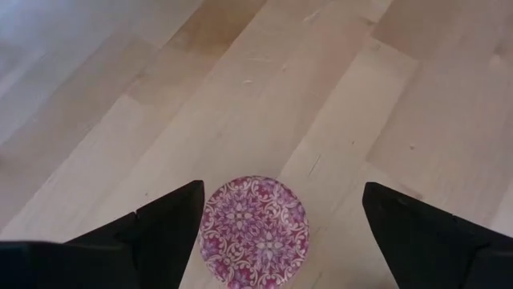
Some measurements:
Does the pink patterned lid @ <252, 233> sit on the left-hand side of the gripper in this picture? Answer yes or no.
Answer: Yes.
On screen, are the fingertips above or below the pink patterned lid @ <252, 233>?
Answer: Above.
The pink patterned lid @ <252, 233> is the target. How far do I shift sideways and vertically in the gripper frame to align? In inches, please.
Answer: Left by 0.5 inches and down by 1.5 inches.
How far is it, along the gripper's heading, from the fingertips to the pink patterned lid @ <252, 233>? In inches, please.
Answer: 0.9 inches.
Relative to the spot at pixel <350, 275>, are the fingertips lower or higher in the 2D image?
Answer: Higher.
